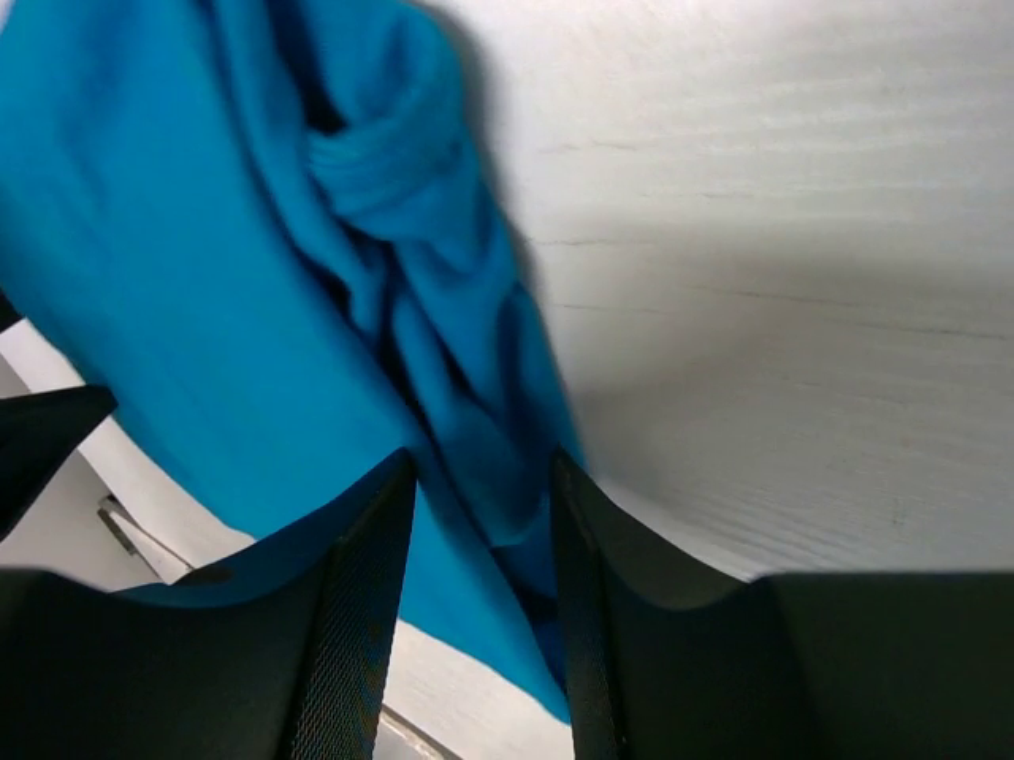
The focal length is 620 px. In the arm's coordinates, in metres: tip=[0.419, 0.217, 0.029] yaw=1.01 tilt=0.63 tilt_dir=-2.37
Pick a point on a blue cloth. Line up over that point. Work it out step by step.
Blue cloth: pixel (255, 236)
Going straight down, the gripper lands at: (481, 458)
Offset right in the picture: about -0.044 m
Offset up in the picture: about 0.051 m
Picture right, in the arm's axes = (cos(yaw), sin(yaw)) = (cos(1.01), sin(1.01)) = (0.532, 0.847)
Picture up, in the arm's axes = (-sin(yaw), cos(yaw)) = (-0.847, 0.532)
Move = offset right * picture right + offset up * picture up = -0.044 * (0.532, 0.847) + 0.051 * (-0.847, 0.532) = (-0.067, -0.010) m
Goal = tip + move = (0.419, 0.217) + (-0.067, -0.010) = (0.352, 0.207) m
Length of the move = sqrt((-0.067)^2 + (-0.010)^2) = 0.068 m
Lined up to begin with (within 0.02 m)? 0.068 >= 0.02, so no
